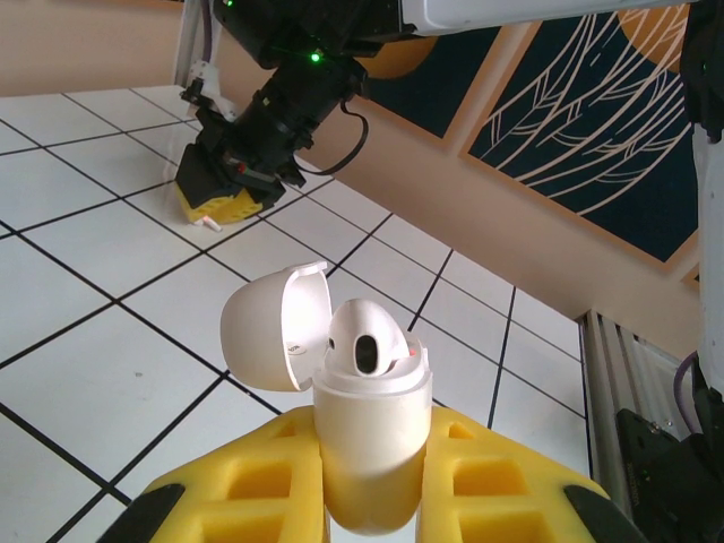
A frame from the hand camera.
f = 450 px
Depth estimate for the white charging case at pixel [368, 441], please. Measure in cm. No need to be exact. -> 7 centimetres
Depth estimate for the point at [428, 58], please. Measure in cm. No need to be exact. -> 61 centimetres
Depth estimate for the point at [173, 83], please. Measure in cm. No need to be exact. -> 72 centimetres
